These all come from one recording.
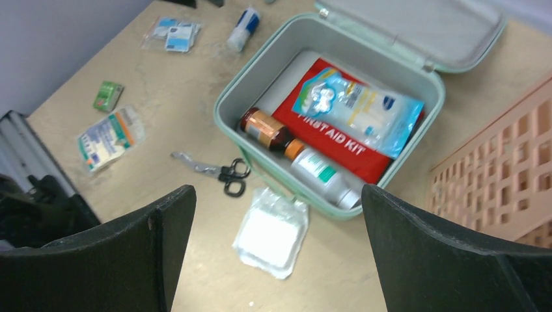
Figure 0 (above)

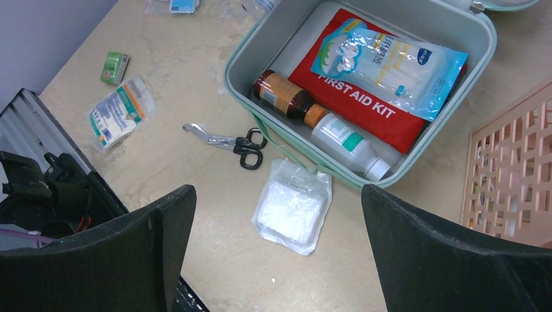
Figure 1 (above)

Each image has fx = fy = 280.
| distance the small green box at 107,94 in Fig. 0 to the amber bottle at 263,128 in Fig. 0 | 13.0 inches. |
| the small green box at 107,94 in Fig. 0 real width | 1.6 inches. |
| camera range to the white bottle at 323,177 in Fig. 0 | 14.8 inches. |
